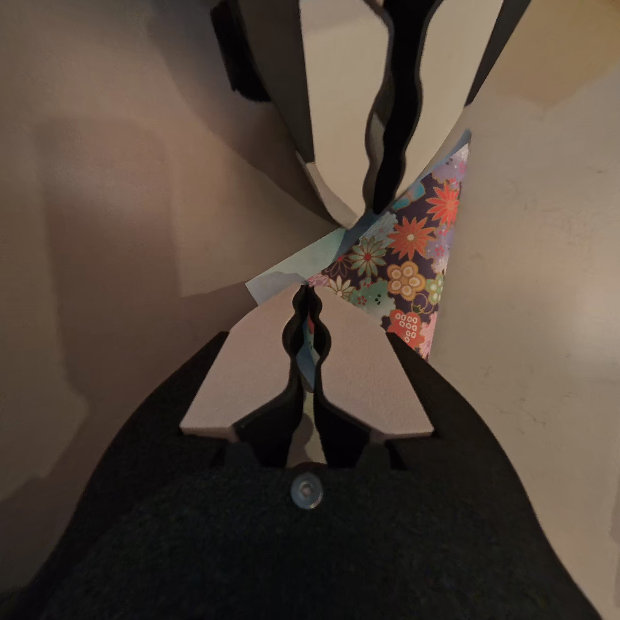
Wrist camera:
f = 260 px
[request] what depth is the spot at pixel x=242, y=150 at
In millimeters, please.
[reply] 133 mm
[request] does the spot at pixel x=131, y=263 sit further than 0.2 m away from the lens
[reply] no
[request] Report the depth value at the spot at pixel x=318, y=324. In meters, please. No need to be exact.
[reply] 0.10 m
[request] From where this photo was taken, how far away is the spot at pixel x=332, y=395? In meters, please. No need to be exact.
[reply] 0.07 m
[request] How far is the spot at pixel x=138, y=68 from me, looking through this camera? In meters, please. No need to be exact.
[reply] 0.12 m
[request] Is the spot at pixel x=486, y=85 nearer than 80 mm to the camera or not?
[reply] no
